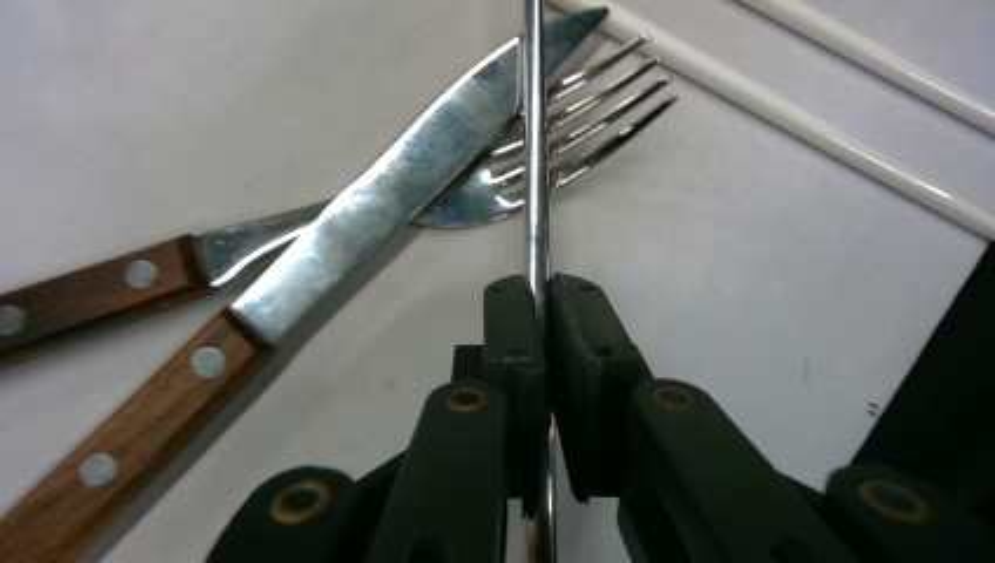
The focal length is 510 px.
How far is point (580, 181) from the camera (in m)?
0.12
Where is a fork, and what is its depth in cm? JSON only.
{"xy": [57, 310], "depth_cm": 10.2}
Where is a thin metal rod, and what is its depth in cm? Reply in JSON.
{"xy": [533, 45], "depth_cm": 11.1}
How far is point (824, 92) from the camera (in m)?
0.13
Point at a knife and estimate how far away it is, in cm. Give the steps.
Pixel: (78, 498)
Edges: (248, 289), (294, 336)
Size in pixels = sqrt((294 - 248)**2 + (336 - 289)**2) = 66 px
True size ~ 1.3 cm
Depth = focal length * true size / size in pixels = 510 * 1.3 / 66 = 10.0 cm
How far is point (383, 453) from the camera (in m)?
0.11
